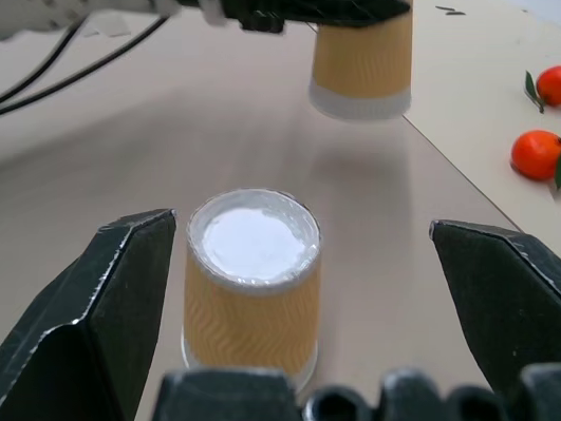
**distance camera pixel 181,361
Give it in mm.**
210 millimeters from the camera.

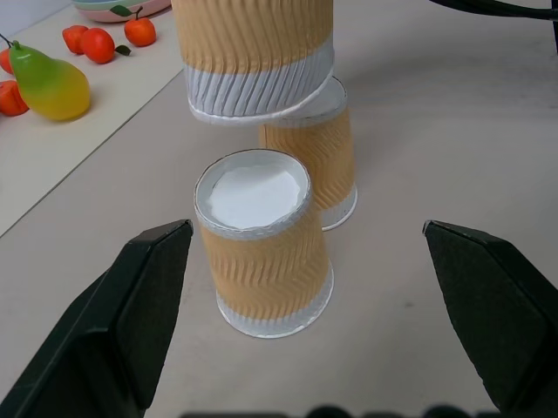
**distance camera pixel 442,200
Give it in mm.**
241 millimeters from the camera.

